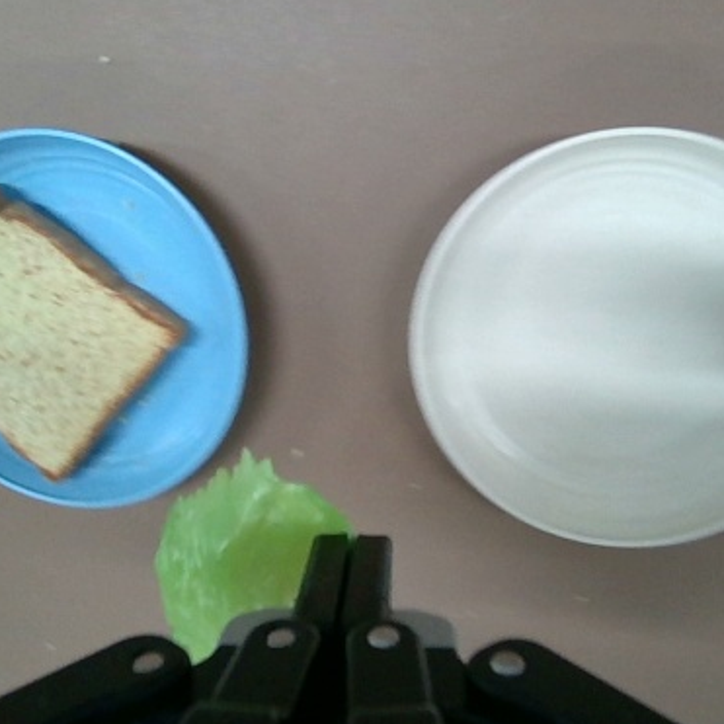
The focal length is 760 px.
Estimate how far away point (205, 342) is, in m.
0.385
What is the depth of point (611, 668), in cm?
41.3
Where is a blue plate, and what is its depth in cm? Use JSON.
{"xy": [198, 373], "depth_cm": 39.0}
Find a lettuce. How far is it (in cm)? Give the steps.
Pixel: (235, 541)
Edge pixels: (165, 607), (317, 492)
Apparent size = sqrt((317 - 165)^2 + (607 - 492)^2) = 191 px
Actual size: about 4.7 cm
Depth = focal length * actual size / apparent size = 760 * 4.7 / 191 = 18.7 cm
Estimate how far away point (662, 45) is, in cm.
33.7
